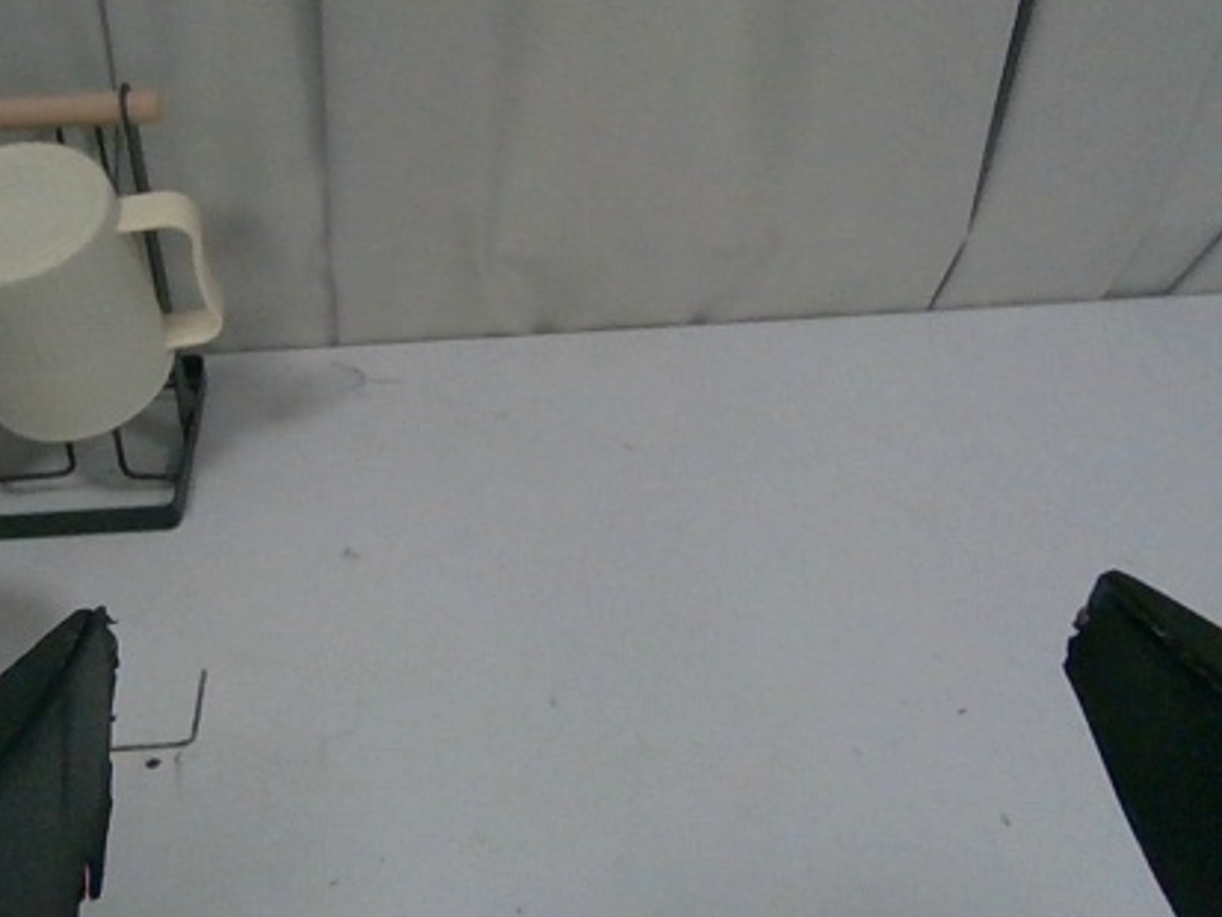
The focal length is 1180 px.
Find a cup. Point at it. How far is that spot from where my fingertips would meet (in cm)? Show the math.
Where the fingertips would meet: at (543, 616), depth ≈ 10.0 cm
Cup: at (25, 249), depth ≈ 42.1 cm
Forward = object depth - fingertip depth = 42.1 - 10.0 = 32.1 cm
Right of the fingertips ≈ -16.0 cm
Down from the fingertips ≈ -5.9 cm
Distance = √(forward² + right² + down²) = √(32.1² + (-16.0)² + (-5.9)²) = 36.3 cm
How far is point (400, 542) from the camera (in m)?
0.514
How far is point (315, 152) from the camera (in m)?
0.575
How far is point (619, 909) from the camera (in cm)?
35.9
